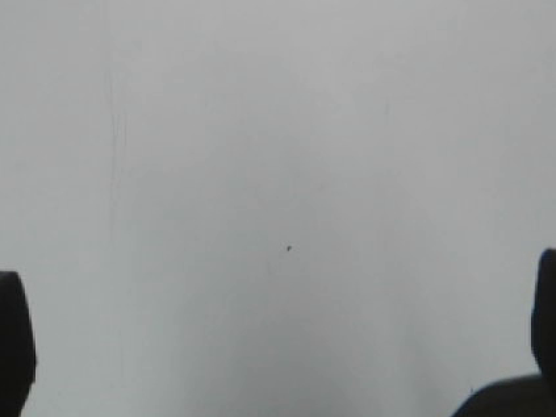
depth to the surface at (530, 390): 14 in.
the surface at (351, 119) distance from lens: 16 in.
the surface at (276, 44) to the surface at (375, 150) straight line: 4 in.
farther from lens, the surface at (276, 44) or the surface at (109, 254): The surface at (276, 44).
the surface at (150, 257) depth from viewpoint: 15 in.
camera range to the surface at (285, 194): 15 in.
